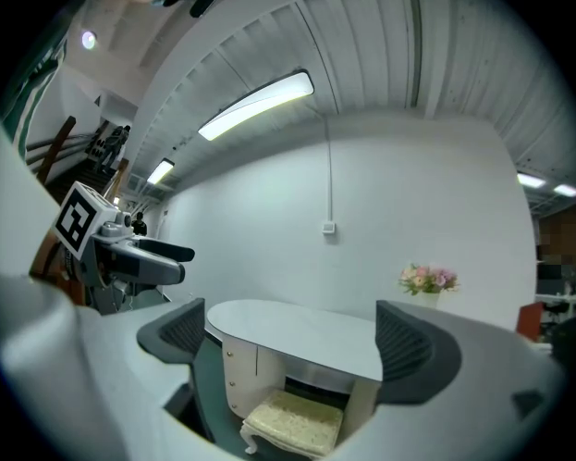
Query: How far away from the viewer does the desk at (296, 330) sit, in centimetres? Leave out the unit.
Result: 58.4
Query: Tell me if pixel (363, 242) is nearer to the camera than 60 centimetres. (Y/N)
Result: N
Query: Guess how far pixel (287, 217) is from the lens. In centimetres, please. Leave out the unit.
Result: 118.7
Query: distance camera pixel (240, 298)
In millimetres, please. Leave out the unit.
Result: 1222
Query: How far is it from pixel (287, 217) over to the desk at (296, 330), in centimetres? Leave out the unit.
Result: 84.9
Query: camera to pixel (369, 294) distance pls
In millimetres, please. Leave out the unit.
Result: 784
